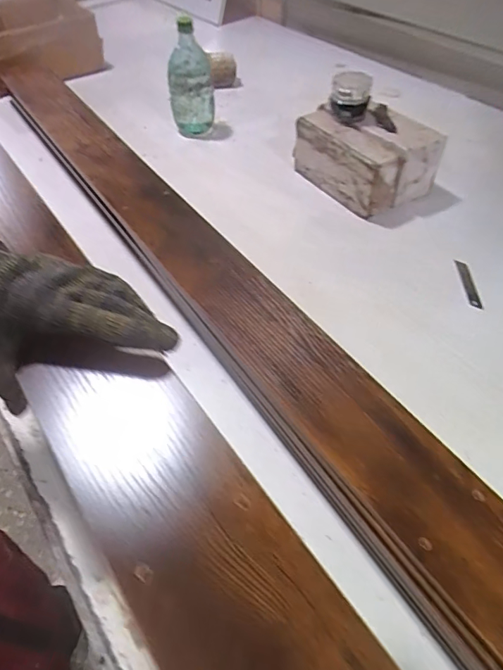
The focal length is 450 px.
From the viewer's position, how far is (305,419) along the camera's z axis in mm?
446

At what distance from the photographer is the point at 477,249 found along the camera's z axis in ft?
2.313

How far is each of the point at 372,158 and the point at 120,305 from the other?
20.62 inches

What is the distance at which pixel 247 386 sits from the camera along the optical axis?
0.518 metres

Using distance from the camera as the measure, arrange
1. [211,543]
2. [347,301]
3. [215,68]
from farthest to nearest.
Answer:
[215,68], [347,301], [211,543]

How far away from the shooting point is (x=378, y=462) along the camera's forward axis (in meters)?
0.414

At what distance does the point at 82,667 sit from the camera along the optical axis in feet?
3.579

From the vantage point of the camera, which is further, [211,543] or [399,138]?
[399,138]

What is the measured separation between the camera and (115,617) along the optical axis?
0.397 m

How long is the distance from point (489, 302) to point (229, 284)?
37.2cm

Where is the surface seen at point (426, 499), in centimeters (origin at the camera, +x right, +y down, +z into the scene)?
(15.2, 14.3, 39.1)

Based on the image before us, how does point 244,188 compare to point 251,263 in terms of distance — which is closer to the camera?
point 251,263

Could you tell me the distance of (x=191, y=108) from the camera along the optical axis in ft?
3.036

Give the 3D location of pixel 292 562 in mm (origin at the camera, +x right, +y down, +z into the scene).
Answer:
(24, 130, 258)

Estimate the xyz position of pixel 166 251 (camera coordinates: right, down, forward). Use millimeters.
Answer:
(-115, -113, 610)

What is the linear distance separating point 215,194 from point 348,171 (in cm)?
26.3

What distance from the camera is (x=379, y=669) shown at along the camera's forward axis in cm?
22.4

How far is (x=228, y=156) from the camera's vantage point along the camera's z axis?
3.023 ft

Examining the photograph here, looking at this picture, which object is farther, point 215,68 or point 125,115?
point 215,68

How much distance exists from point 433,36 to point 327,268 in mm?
801

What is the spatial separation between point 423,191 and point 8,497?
141.1 centimetres

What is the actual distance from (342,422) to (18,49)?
1.136 meters

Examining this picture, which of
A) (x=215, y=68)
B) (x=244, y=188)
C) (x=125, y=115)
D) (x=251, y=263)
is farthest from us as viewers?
(x=215, y=68)
